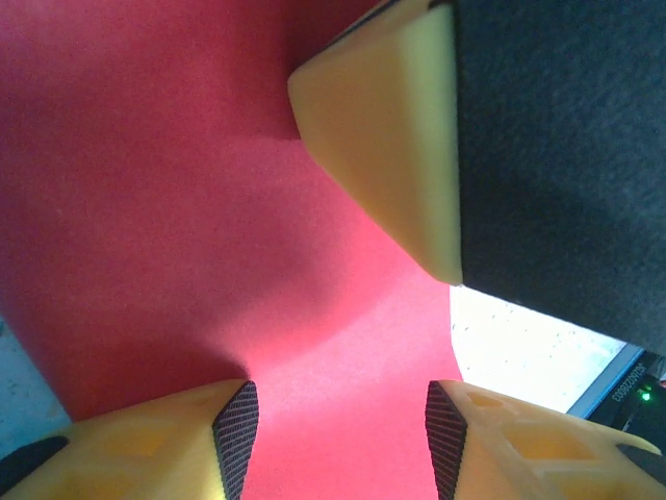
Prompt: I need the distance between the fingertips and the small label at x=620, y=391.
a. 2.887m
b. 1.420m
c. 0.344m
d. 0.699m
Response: c

